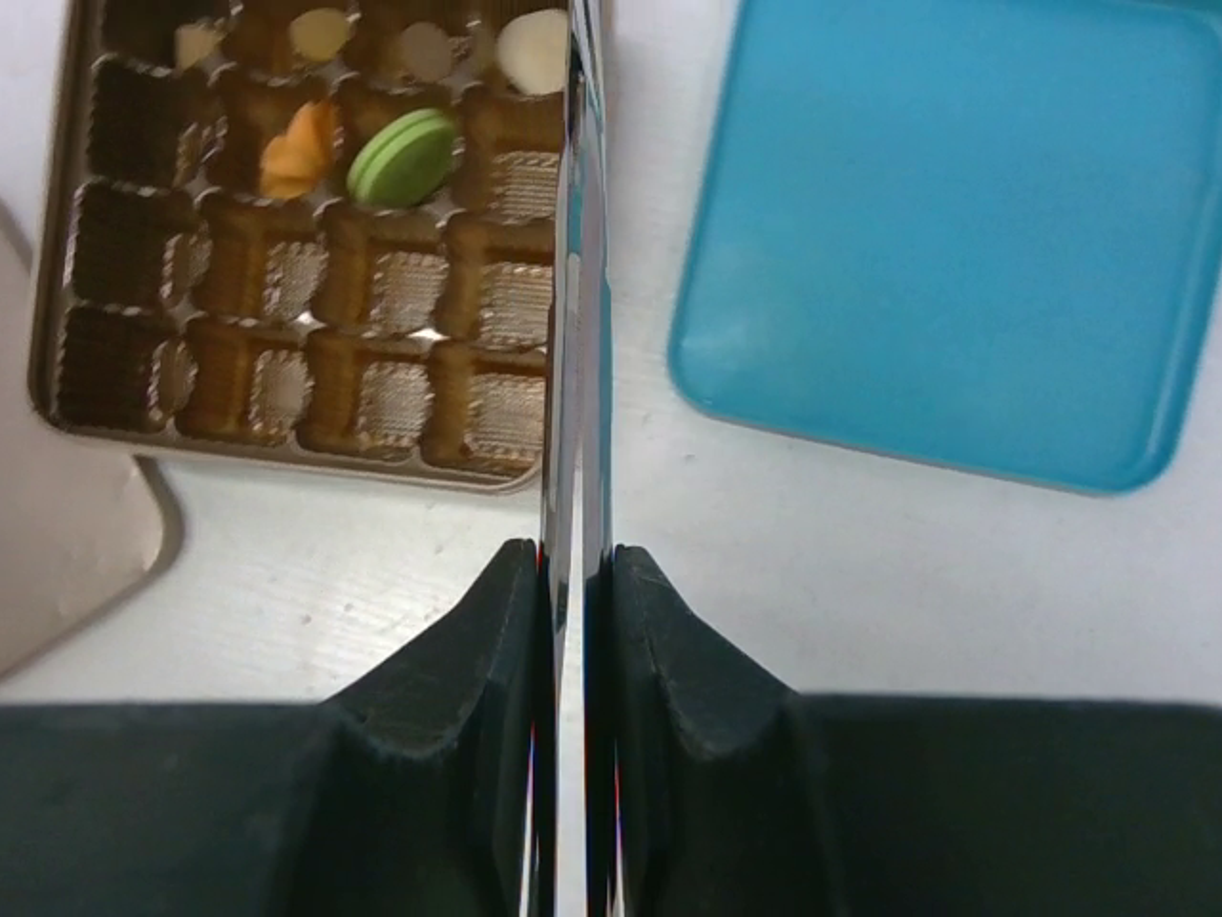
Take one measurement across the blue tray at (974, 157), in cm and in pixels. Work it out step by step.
Physical size ≈ 18.9 cm
Edge pixels: (710, 156), (1221, 260)
Size in the image = √((1221 − 710)² + (260 − 156)²) = 521 px
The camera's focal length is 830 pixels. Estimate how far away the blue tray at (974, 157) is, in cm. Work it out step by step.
Distance = focal length × physical size / size in the image = 830 × 18.9 / 521 = 30.1 cm
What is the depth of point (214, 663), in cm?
32.7
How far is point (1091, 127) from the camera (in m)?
0.302
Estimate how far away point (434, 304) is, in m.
0.311
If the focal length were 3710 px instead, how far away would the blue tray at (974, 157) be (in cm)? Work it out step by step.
Distance = focal length × physical size / size in the image = 3710 × 18.9 / 521 = 134.6 cm
